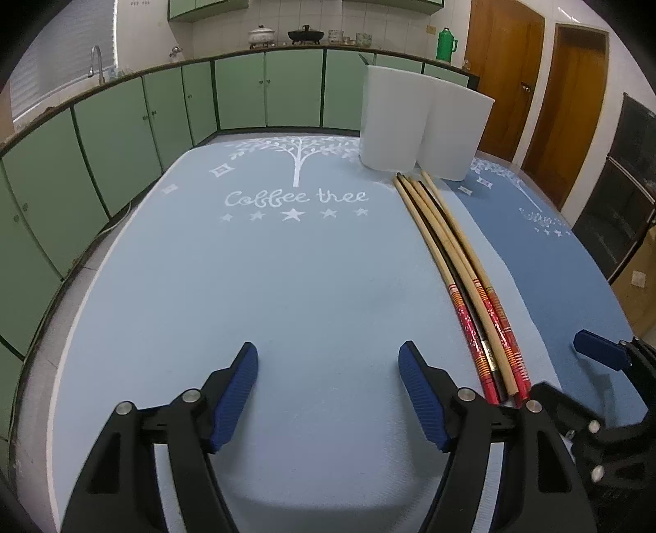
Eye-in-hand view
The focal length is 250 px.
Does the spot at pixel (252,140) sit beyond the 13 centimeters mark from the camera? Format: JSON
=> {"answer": true}
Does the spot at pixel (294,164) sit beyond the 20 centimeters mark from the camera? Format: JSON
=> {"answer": true}
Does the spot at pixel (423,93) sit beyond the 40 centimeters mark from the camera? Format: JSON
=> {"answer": false}
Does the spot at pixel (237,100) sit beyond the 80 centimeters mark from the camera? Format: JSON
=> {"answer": true}
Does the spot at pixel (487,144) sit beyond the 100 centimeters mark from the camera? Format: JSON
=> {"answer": true}
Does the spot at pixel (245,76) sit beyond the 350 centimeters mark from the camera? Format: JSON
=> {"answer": false}
